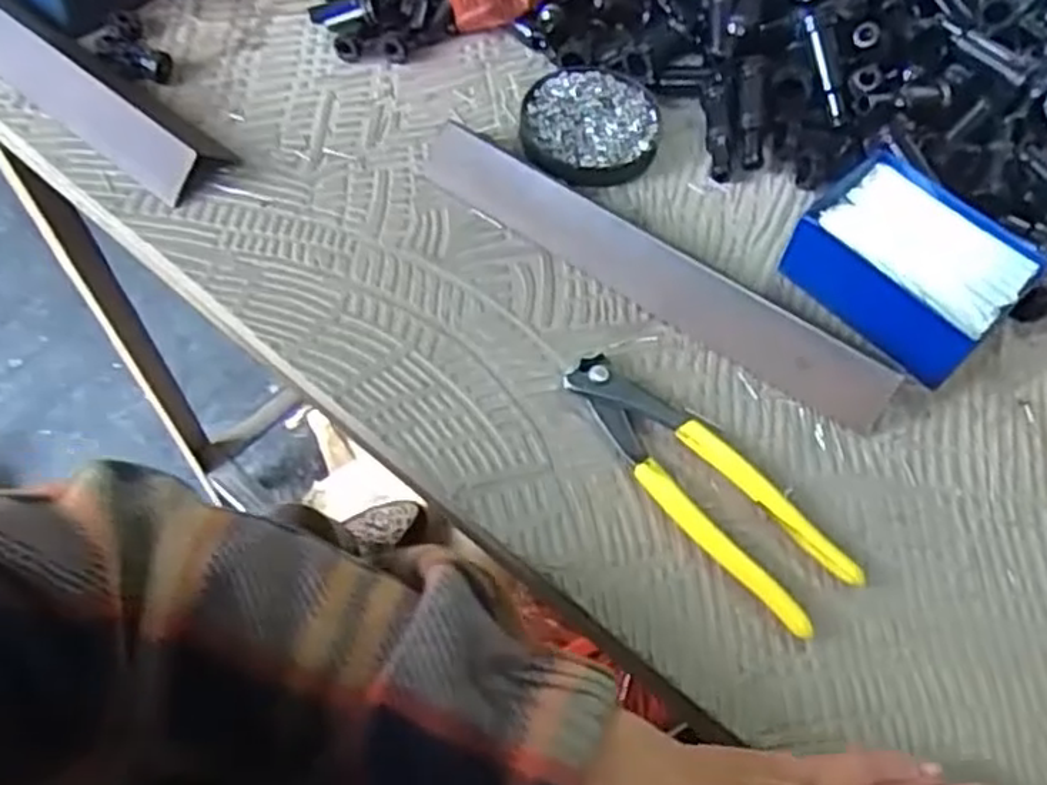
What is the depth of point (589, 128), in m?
0.532
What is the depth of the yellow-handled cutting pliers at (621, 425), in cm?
42.2
